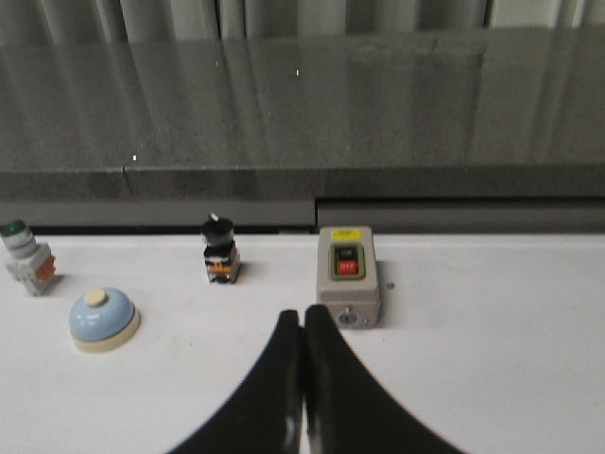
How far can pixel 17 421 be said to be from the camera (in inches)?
15.01

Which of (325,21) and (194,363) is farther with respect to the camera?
(325,21)

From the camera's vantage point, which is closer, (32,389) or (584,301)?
(32,389)

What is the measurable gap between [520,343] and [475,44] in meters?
0.68

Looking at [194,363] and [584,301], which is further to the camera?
[584,301]

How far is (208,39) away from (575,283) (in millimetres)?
876

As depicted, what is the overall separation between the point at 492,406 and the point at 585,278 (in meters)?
0.20

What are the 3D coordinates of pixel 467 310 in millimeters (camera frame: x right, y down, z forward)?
(163, 92, 456)

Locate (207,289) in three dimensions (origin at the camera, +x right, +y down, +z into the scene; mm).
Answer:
(-99, 79, 502)

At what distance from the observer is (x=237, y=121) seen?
0.65m

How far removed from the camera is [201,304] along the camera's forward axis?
48.4cm

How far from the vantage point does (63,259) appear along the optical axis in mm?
562

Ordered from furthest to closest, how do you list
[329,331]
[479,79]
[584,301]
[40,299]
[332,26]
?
1. [332,26]
2. [479,79]
3. [40,299]
4. [584,301]
5. [329,331]

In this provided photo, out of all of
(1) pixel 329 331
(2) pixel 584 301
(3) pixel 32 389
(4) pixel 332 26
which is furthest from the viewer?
(4) pixel 332 26

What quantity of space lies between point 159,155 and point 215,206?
9.0 cm

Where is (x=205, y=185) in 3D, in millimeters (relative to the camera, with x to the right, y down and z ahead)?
(-110, -35, 546)

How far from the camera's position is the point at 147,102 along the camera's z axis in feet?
2.40

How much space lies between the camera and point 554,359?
403 millimetres

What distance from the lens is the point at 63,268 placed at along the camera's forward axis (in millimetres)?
549

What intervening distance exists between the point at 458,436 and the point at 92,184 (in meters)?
0.47

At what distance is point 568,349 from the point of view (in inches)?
16.17

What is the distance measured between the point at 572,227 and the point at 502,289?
14.9 cm

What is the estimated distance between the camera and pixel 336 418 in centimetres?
6.8
